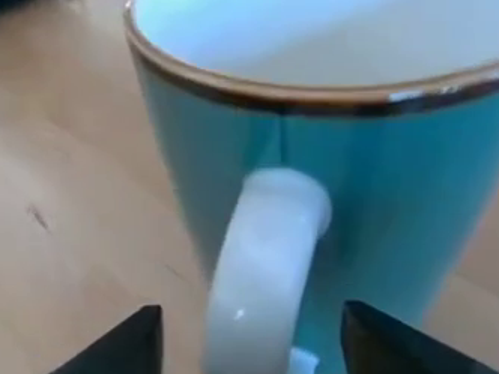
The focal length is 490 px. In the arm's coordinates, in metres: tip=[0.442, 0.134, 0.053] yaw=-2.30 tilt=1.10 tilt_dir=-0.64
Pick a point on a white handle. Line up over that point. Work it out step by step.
White handle: pixel (257, 298)
Spot straight below the gripper: (256, 329)
Error right in the picture ~ 0.002 m
Error up in the picture ~ -0.010 m (measured parallel to the ground, though from here the point appears above the landing spot)
Picture right, in the arm's axes = (cos(yaw), sin(yaw)) = (cos(-2.30), sin(-2.30)) = (-0.666, -0.746)
Picture up, in the arm's axes = (-sin(yaw), cos(yaw)) = (0.746, -0.666)
Move = error right * picture right + error up * picture up = 0.002 * (-0.666, -0.746) + (-0.010) * (0.746, -0.666) = (-0.009, 0.005) m
Goal = tip + move = (0.442, 0.134) + (-0.009, 0.005) = (0.433, 0.139) m
Length of the move = sqrt((-0.009)**2 + 0.005**2) = 0.010 m
Lined up before the move (within 0.02 m)? 0.010 < 0.02, so yes
